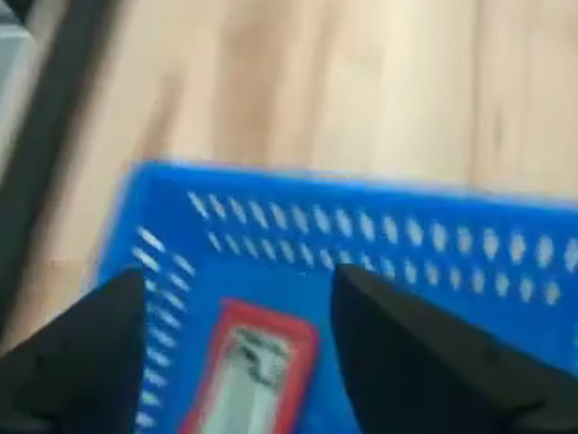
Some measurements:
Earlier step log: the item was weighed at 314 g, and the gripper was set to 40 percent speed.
How far does the camera sit from the small blue perforated bin near column 465, row 266?

About 20.6 centimetres from the camera.

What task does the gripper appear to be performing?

Picking up or placing an item in a container

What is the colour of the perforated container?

Blue

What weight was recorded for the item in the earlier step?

314 g

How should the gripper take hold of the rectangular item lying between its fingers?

Grip it gently by its opposite long edges

